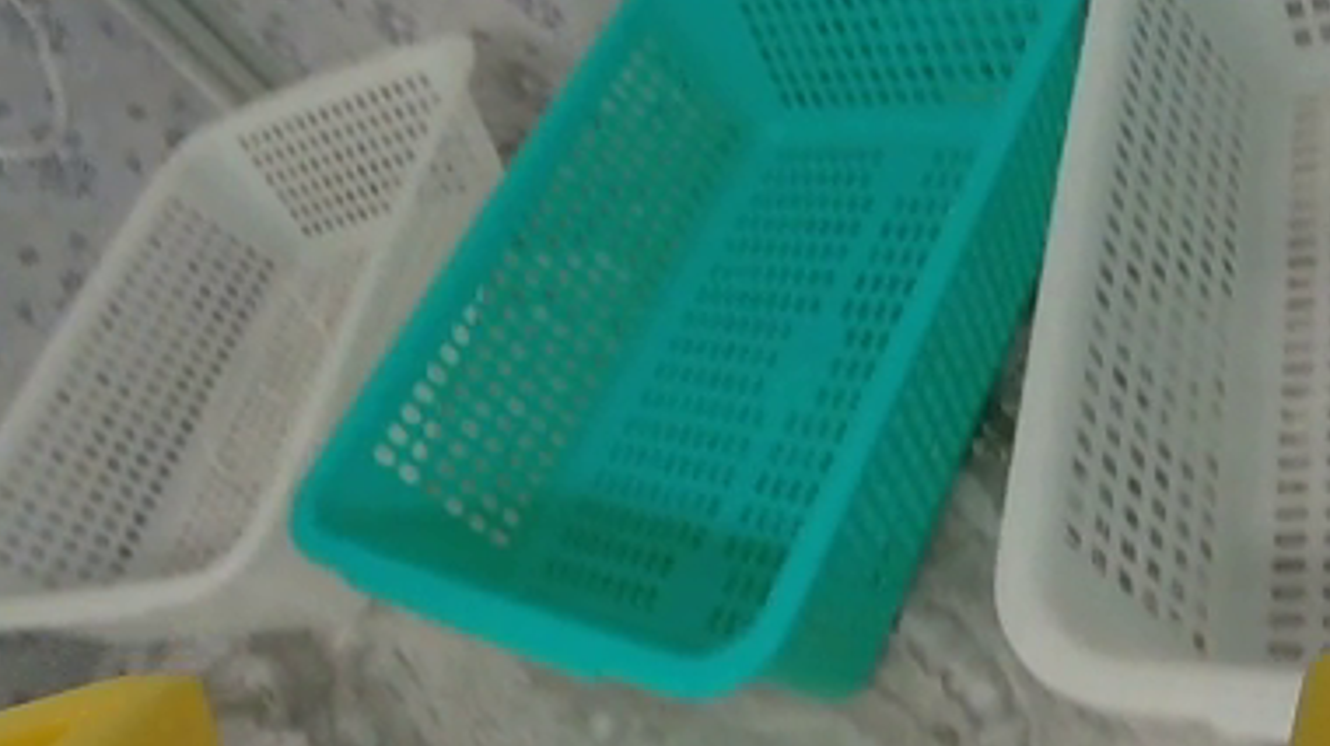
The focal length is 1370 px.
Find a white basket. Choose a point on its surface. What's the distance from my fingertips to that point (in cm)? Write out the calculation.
Where the fingertips would meet: at (755, 733), depth ~ 9.3 cm
White basket: at (124, 509), depth ~ 76.8 cm
Forward = object depth - fingertip depth = 76.8 - 9.3 = 67.5 cm
Right of the fingertips ~ -34.9 cm
Down from the fingertips ~ 13.1 cm
Straight-line distance = sqrt(forward**2 + right**2 + down**2) = sqrt(67.5**2 + (-34.9)**2 + 13.1**2) = 77.1 cm
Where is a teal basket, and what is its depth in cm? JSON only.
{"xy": [652, 443], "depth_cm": 62.7}
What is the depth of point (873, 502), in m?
0.459
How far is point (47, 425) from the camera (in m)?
0.751
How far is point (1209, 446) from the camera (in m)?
0.457
